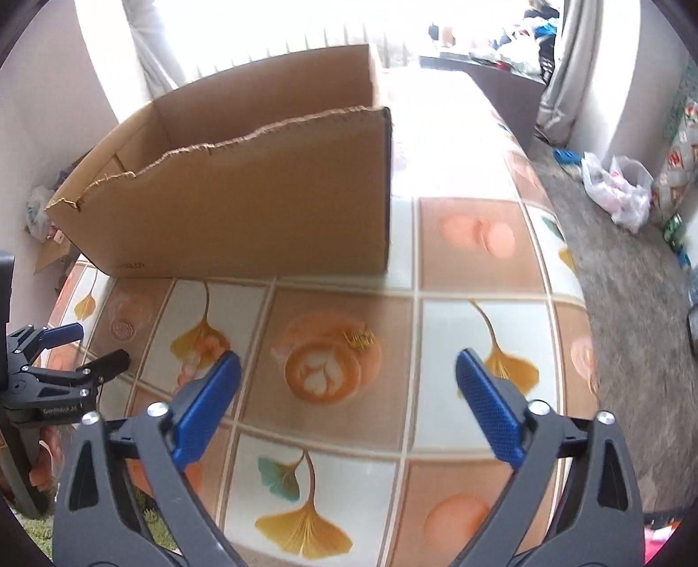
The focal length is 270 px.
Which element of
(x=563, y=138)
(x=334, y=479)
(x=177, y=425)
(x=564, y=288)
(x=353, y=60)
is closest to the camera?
(x=177, y=425)

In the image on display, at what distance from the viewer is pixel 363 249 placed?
0.539 feet

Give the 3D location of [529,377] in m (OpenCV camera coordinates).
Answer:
(0.110, 0.057, 0.134)

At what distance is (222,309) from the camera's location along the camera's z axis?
7.38 inches

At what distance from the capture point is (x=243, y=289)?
19.5 centimetres

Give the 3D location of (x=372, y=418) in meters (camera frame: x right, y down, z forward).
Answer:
(0.013, 0.074, 0.139)

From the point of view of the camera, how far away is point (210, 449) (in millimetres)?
133

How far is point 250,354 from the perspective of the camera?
0.546ft

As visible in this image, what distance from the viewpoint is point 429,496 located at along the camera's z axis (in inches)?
4.30

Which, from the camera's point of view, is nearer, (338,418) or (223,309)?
(338,418)

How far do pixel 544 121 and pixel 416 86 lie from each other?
1270 millimetres

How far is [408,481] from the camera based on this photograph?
11.6 centimetres

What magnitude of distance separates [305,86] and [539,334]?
320mm

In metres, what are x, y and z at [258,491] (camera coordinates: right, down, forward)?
(-0.052, 0.120, 0.118)

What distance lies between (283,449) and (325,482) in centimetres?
3.1

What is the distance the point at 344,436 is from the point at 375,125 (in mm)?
152

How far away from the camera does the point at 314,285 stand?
0.19 metres

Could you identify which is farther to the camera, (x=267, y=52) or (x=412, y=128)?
(x=267, y=52)

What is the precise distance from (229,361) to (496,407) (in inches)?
3.88

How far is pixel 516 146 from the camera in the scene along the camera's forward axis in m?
0.26

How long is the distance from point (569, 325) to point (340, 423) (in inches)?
6.56

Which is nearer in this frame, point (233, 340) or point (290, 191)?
point (290, 191)

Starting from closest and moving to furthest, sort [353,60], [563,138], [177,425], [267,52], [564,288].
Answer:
[177,425] < [564,288] < [353,60] < [563,138] < [267,52]
